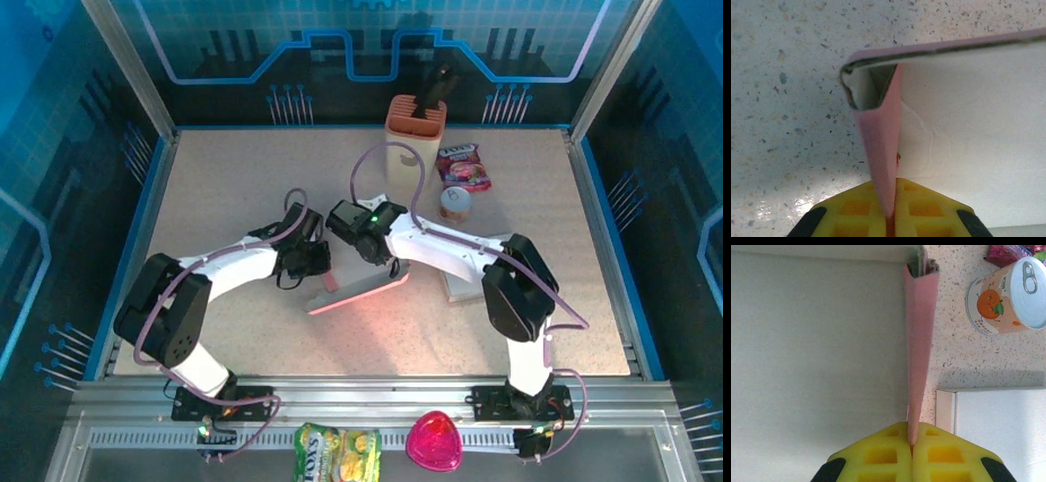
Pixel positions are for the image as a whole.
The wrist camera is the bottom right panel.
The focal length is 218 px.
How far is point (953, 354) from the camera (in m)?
0.248
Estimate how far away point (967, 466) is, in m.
0.059
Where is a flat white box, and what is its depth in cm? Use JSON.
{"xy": [1008, 424], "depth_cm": 23.9}
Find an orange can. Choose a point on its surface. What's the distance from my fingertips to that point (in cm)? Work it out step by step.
Where the fingertips would meet: pixel (912, 435), depth ≈ 9.3 cm
Orange can: pixel (1011, 296), depth ≈ 20.8 cm
Ahead = object depth − fingertip depth = 20.8 − 9.3 = 11.5 cm
Right of the fingertips ≈ 9.7 cm
Down from the fingertips ≈ -9.0 cm
Straight-line distance = √(ahead² + right² + down²) = √(11.5² + 9.7² + (-9.0)²) = 17.5 cm
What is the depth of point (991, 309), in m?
0.230
